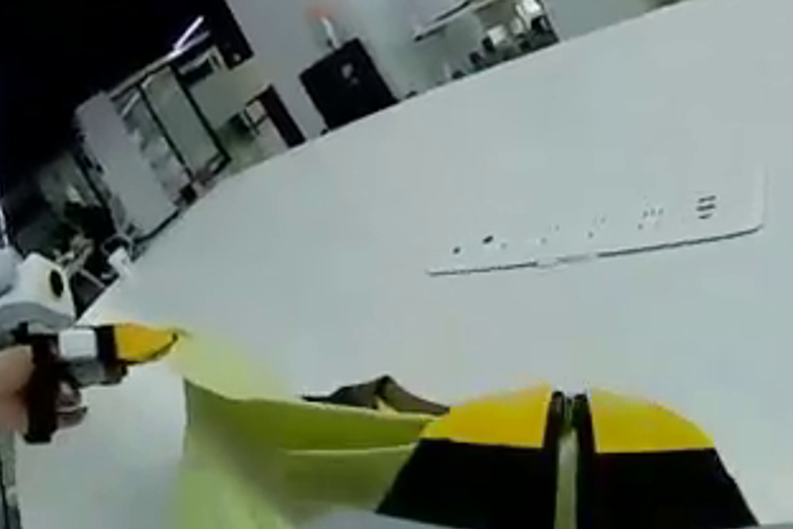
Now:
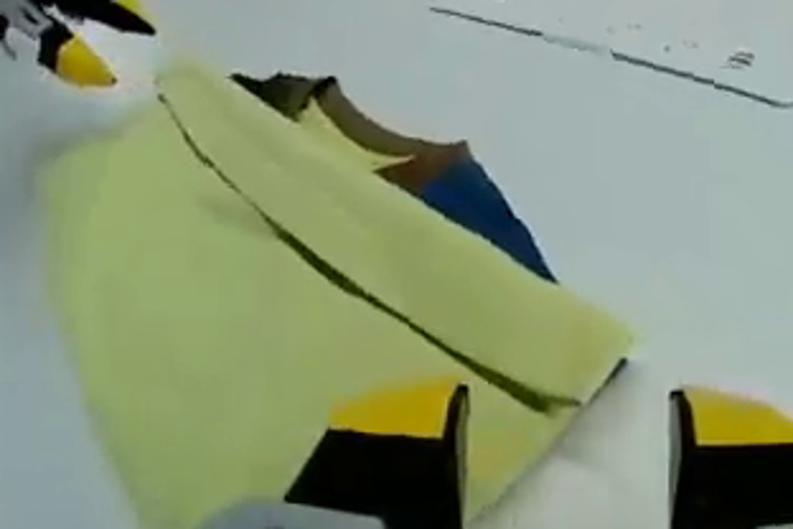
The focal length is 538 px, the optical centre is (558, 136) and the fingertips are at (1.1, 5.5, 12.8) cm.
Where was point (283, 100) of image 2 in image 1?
[353, 408]
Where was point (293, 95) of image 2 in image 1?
[362, 399]
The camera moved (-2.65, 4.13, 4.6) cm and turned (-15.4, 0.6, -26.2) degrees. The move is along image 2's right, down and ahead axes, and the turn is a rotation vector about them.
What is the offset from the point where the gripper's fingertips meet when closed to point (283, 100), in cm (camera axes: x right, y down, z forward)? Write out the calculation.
Same point in image 1: (353, 408)
Lens distortion: too large to triangulate
Depth ~ 30.3 cm
Right of the camera ~ -17.2 cm
Down from the camera ~ -2.3 cm
Offset = (right, down, depth) - fingertips = (-17.2, -2.3, 30.3) - (1.1, 5.5, 12.8) = (-18.3, -7.8, 17.5) cm
If I closed now, would that point be between the fingertips? no
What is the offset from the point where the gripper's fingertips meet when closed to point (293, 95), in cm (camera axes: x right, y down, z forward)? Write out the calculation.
Same point in image 1: (362, 399)
Lens distortion: too large to triangulate
Depth ~ 30.5 cm
Right of the camera ~ -16.5 cm
Down from the camera ~ -2.6 cm
Offset = (right, down, depth) - fingertips = (-16.5, -2.6, 30.5) - (1.1, 5.5, 12.8) = (-17.6, -8.1, 17.7) cm
If I closed now, would that point be between the fingertips? no
